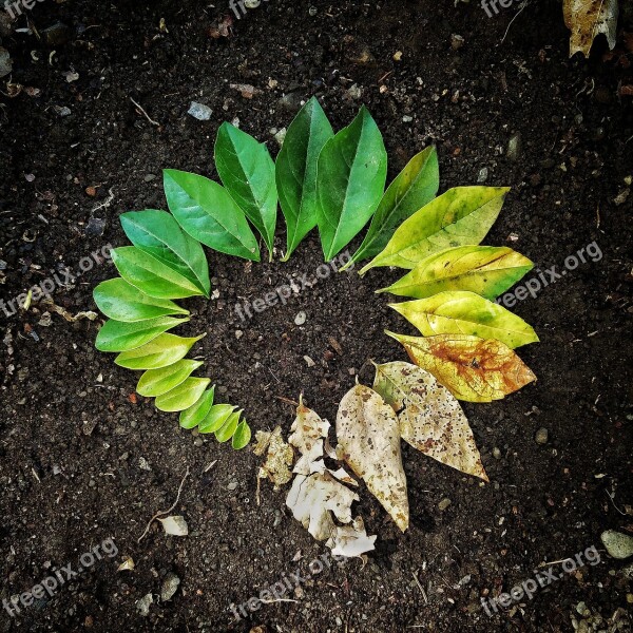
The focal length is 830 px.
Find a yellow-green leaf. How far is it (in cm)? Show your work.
Location: (463, 272)
Endpoints: (377, 290), (532, 263)
Apparent size = √((532 − 377)² + (290 − 263)²) = 157 px
Real size ≈ 8.6 cm
Distance = focal length × real size / apparent size = 830 × 8.6 / 157 = 45.5 cm
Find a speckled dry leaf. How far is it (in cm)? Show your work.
Location: (373, 448)
Endpoints: (352, 388), (403, 531)
Apparent size = √((403 − 352)² + (531 − 388)²) = 152 px
Real size ≈ 8.4 cm
Distance = focal length × real size / apparent size = 830 × 8.4 / 152 = 45.9 cm
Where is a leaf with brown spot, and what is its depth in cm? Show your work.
Location: (468, 365)
Endpoints: (386, 332), (530, 382)
Apparent size = √((530 − 386)² + (382 − 332)²) = 152 px
Real size ≈ 8.3 cm
Distance = focal length × real size / apparent size = 830 × 8.3 / 152 = 45.3 cm
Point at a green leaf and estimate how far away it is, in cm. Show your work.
Location: (301, 171)
Endpoints: (286, 260), (313, 97)
Apparent size = √((313 − 286)² + (260 − 97)²) = 165 px
Real size ≈ 9.0 cm
Distance = focal length × real size / apparent size = 830 × 9.0 / 165 = 45.3 cm
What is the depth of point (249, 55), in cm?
46.9
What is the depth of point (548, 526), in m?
0.463
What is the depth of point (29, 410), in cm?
46.5
